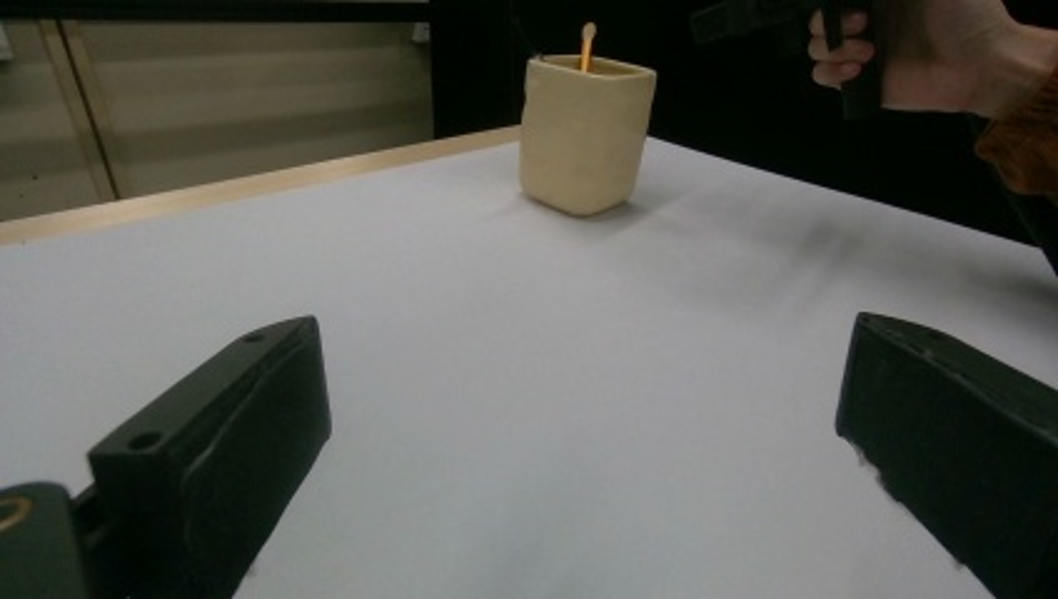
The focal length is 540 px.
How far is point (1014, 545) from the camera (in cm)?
6.2
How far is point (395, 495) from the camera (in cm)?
20.0
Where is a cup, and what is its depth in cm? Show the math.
Pixel: (585, 116)
Endpoints: (523, 130), (643, 142)
Apparent size = sqrt((643 - 523)^2 + (142 - 130)^2) = 121 px
Actual size ≈ 9.6 cm
Depth = focal length * actual size / apparent size = 540 * 9.6 / 121 = 42.8 cm
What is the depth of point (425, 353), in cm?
27.3
